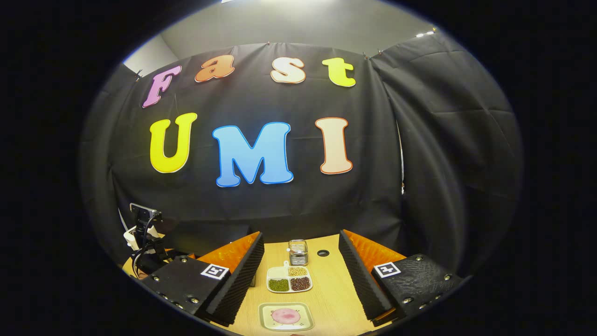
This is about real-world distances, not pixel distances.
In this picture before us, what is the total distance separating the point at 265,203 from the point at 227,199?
168 millimetres

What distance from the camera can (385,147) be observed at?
2.325 ft

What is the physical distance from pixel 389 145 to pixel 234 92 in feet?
2.814

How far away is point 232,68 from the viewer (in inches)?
21.57

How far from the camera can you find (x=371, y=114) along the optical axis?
2.313ft

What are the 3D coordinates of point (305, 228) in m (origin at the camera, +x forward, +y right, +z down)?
(0.671, 0.029, 0.313)

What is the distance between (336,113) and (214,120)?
0.576 m

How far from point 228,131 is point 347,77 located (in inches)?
29.59

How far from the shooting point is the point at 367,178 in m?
0.719

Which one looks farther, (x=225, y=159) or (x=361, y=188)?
(x=361, y=188)

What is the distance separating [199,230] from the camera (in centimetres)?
55.6

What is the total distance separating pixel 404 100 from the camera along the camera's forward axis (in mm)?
619

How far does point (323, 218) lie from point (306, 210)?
0.104 meters

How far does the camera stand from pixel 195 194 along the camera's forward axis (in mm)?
546

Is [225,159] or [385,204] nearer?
[225,159]

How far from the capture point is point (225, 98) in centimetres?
55.4

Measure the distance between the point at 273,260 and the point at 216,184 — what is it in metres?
0.444

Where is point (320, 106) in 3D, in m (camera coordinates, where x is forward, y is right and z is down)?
(0.652, 0.099, -0.353)

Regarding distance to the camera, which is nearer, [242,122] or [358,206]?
[242,122]

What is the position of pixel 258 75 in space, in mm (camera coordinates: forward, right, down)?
(583, -206, -543)

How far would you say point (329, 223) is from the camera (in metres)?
0.693
